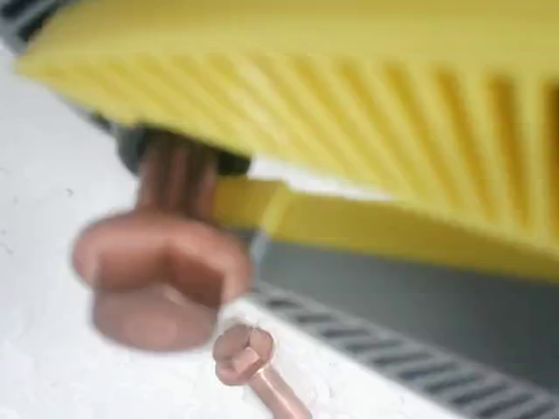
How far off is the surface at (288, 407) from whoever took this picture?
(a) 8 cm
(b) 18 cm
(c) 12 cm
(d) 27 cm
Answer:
(b) 18 cm
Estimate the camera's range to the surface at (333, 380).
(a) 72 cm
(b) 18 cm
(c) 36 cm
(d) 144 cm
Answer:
(b) 18 cm
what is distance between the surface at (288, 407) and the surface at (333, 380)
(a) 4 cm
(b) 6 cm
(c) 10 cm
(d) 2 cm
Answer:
(d) 2 cm
